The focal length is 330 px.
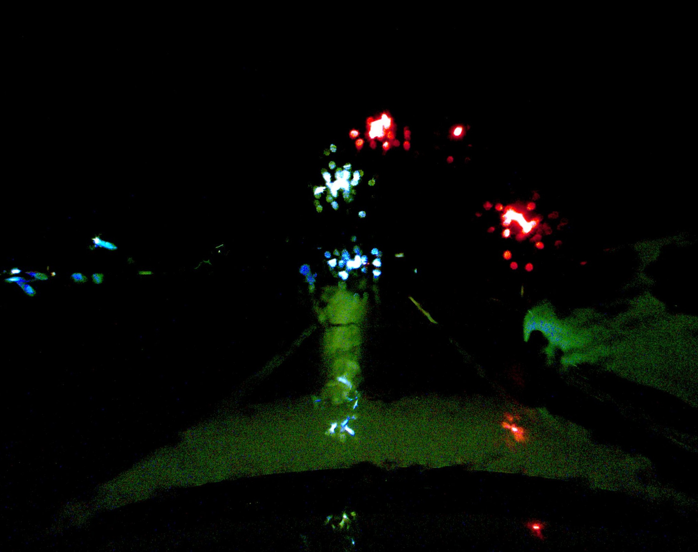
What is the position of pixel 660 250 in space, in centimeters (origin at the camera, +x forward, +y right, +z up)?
(242, 244, 20)

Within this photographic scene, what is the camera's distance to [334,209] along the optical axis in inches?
1251

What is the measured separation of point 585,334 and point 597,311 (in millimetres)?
273

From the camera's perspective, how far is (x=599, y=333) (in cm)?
290

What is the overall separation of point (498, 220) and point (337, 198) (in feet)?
47.5

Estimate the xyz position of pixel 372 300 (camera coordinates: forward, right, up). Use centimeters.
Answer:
(1398, 97, -98)

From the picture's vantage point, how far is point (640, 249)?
2.57 metres

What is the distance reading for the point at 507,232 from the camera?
77.8 ft

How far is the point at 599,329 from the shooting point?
2896 millimetres

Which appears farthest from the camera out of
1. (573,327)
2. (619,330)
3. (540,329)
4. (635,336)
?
(540,329)

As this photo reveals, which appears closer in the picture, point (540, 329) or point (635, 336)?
point (635, 336)

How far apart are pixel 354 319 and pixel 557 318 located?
6098 millimetres

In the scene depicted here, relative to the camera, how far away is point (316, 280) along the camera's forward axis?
24.4m

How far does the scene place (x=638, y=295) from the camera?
2.51 metres

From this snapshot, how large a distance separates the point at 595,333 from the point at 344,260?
29438 mm

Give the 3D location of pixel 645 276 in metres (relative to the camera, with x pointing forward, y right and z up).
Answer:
(2.47, 2.35, 0.00)

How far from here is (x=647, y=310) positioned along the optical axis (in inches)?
94.2

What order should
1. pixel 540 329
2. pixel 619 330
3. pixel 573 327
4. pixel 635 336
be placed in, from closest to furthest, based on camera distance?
pixel 635 336 < pixel 619 330 < pixel 573 327 < pixel 540 329

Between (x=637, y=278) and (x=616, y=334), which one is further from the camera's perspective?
(x=616, y=334)

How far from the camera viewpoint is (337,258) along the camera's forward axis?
32179mm

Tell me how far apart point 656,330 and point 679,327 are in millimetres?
171

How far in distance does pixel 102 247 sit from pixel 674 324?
49.0m
